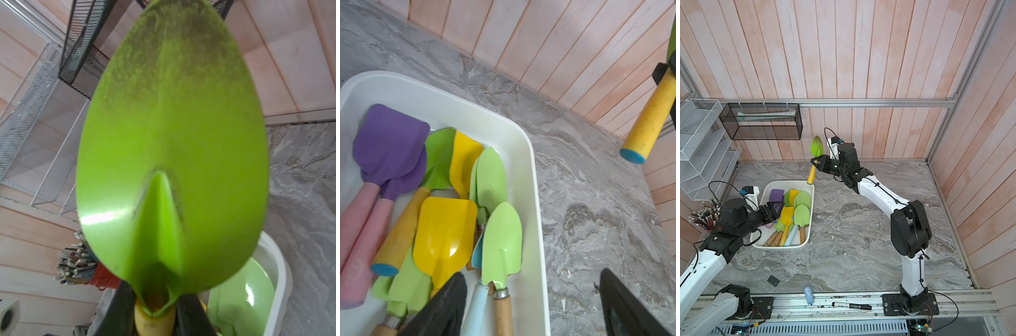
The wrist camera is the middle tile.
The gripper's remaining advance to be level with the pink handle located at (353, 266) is 5 centimetres.
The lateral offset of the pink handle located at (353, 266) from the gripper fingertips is 16 centimetres left.
